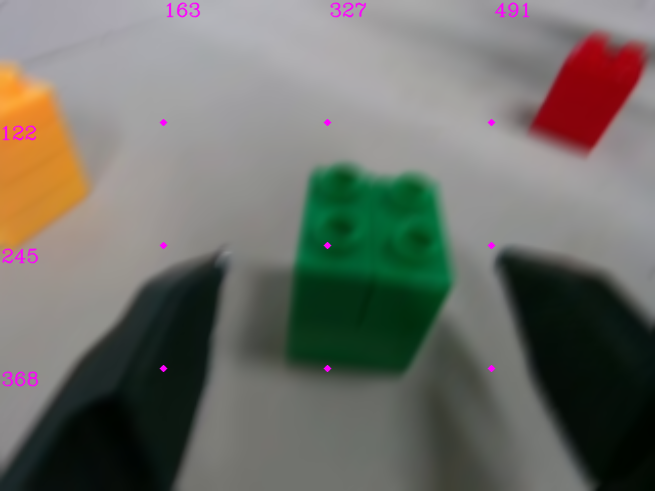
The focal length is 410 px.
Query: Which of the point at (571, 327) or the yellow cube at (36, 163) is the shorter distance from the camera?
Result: It's the point at (571, 327).
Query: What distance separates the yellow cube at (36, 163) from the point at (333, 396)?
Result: That's roughly 4.1 inches.
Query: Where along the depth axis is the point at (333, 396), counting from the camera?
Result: Estimated at 3.8 inches.
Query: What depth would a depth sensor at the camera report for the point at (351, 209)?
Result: Approximately 3.5 inches.
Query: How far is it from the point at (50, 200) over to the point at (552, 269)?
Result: approx 5.4 inches
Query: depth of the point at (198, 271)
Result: It's 3.4 inches away.
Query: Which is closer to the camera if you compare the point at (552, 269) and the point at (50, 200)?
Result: The point at (552, 269) is closest.
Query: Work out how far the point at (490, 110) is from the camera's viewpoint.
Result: Maybe 8.4 inches.
